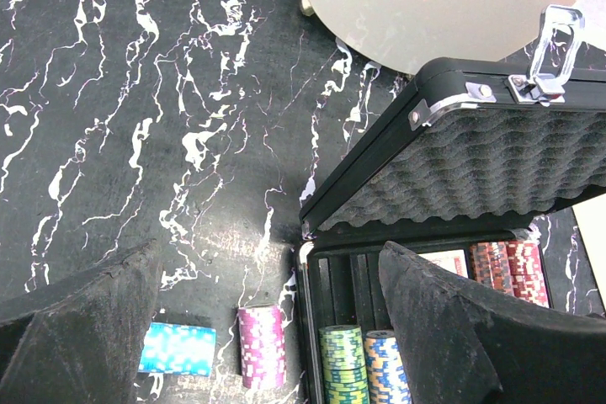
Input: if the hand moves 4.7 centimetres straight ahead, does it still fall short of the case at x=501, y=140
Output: Yes
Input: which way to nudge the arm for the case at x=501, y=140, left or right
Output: Confirmed: right.
